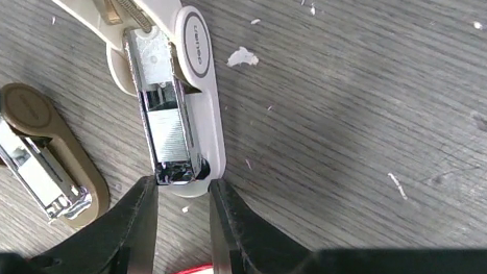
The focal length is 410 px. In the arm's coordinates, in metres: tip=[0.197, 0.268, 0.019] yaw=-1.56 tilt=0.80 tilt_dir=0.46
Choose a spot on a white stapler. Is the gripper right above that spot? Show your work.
White stapler: pixel (174, 19)
Where the gripper would land: (183, 187)
Offset right in the image ≈ 0.006 m (measured in the arm's xy plane; from this camera angle, the point appears left of the landing spot)
Offset up in the image ≈ 0.057 m
Image right, in the arm's axes = (cos(yaw), sin(yaw)) = (cos(-1.56), sin(-1.56)) = (0.011, -1.000)
Image up, in the arm's axes = (-sin(yaw), cos(yaw)) = (1.000, 0.011)
Move = offset right * image right + offset up * image up = 0.006 * (0.011, -1.000) + 0.057 * (1.000, 0.011) = (0.057, -0.005) m
Target = tip + move = (0.197, 0.268) + (0.057, -0.005) = (0.254, 0.263) m
Length of the move = sqrt(0.057^2 + (-0.005)^2) = 0.057 m
Lined up (within 0.02 m)? 0.057 >= 0.02, so no
